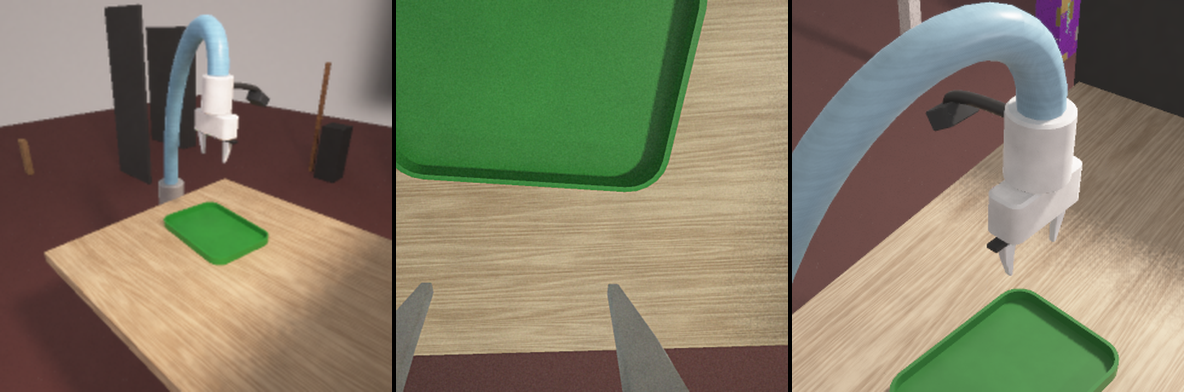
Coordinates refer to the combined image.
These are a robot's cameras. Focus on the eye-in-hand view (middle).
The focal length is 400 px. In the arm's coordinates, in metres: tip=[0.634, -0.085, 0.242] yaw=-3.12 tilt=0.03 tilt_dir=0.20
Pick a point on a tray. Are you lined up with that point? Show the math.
Tray: pixel (530, 88)
Where the gripper would land: (543, 102)
Gap right in the image: about -0.011 m
Gap up in the image: about 0.011 m
Image right, in the arm's axes = (cos(yaw), sin(yaw)) = (cos(-3.12), sin(-3.12)) = (-1.000, -0.022)
Image up, in the arm's axes = (-sin(yaw), cos(yaw)) = (0.022, -1.000)
Move = gap right * image right + gap up * image up = -0.011 * (-1.000, -0.022) + 0.011 * (0.022, -1.000) = (0.011, -0.011) m
Target = tip + move = (0.634, -0.085) + (0.011, -0.011) = (0.645, -0.096) m
Distance to move = sqrt(0.011^2 + (-0.011)^2) = 0.016 m
Lined up (within 0.02 m)? 0.016 < 0.02, so yes
